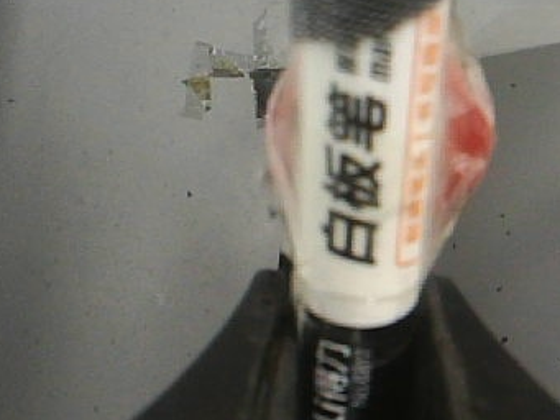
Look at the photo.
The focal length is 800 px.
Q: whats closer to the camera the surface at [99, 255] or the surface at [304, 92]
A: surface at [304, 92]
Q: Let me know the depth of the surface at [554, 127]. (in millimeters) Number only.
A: 565
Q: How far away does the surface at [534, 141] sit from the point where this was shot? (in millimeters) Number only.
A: 588
